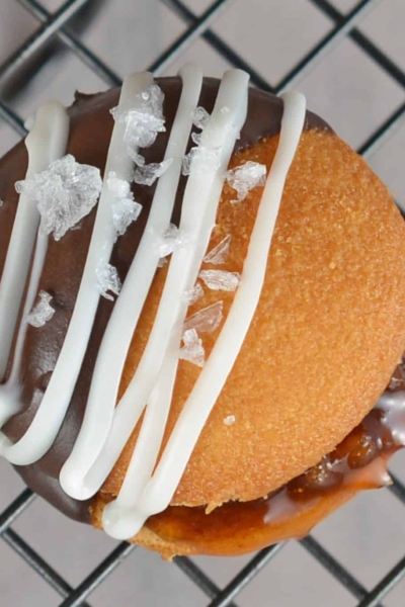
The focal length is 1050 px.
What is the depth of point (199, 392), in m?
0.116
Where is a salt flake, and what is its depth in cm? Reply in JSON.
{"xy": [63, 193], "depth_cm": 11.8}
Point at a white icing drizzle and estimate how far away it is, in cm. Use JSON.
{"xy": [222, 351], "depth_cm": 11.5}
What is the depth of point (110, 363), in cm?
11.6
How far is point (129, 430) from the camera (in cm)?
11.8
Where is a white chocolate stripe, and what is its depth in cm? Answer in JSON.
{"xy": [192, 252], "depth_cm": 11.5}
